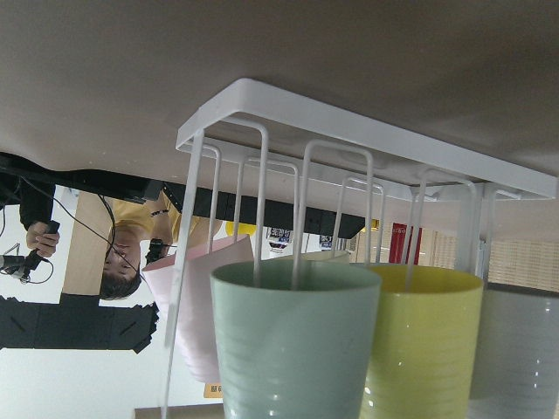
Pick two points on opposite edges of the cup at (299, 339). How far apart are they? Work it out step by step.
True size ≈ 6.4 cm
Opposite edges: (217, 339), (371, 339)
Apparent size = 371 − 217 = 154 px
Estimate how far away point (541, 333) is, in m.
0.213
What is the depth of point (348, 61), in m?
0.144
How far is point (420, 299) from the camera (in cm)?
18.6
